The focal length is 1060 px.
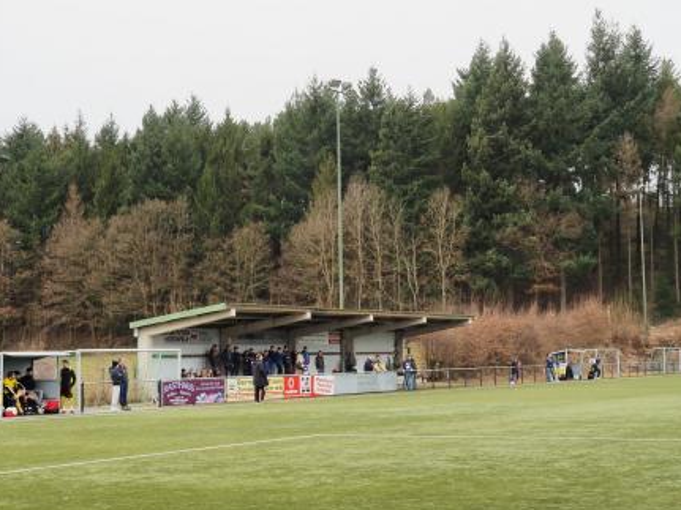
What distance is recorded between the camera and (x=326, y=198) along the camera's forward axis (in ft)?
257

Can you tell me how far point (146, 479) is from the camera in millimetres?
12985

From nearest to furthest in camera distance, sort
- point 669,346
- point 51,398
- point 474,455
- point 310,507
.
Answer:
point 310,507 < point 474,455 < point 51,398 < point 669,346

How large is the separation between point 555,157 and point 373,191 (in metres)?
14.0

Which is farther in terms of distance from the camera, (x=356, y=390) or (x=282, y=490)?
(x=356, y=390)

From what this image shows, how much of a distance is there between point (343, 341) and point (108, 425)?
71.0ft

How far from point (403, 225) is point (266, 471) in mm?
64798

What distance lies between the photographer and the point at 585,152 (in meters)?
78.9

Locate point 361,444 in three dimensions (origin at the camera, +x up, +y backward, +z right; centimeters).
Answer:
(-305, -1712, 33)

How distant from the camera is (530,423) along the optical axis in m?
20.5

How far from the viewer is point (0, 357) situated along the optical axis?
31.1 meters

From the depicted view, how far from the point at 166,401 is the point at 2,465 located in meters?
20.4

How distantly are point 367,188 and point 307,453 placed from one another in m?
62.5

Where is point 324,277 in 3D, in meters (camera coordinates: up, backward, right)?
(-1.58, -76.00, -1.13)

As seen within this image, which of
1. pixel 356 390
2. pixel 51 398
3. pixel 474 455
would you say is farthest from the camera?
pixel 356 390

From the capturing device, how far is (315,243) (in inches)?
2963

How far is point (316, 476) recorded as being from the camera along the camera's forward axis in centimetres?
1280

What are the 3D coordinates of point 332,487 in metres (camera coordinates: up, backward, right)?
(-2.54, -11.64, -0.09)

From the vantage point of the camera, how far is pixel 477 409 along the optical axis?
1040 inches

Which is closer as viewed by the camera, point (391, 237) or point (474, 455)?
point (474, 455)

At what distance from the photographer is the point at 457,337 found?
55.3 m

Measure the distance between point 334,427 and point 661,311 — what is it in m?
61.7

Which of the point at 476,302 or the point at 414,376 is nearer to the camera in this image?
the point at 414,376
